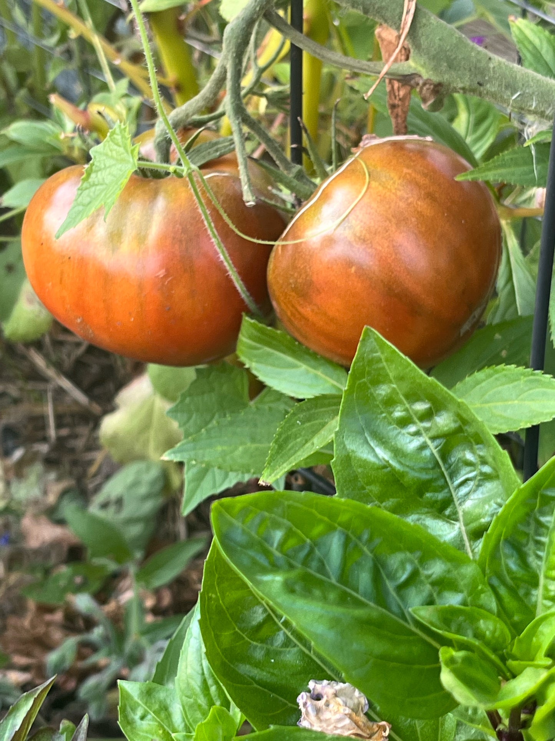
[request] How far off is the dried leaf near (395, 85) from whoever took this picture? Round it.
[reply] About 37 cm
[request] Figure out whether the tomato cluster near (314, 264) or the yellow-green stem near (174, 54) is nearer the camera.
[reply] The tomato cluster
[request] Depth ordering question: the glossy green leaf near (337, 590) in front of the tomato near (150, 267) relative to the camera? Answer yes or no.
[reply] Yes
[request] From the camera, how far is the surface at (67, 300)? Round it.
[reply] About 38 cm
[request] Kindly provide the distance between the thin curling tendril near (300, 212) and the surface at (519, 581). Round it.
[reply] About 15 cm
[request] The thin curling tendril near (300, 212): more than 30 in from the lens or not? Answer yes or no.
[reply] No
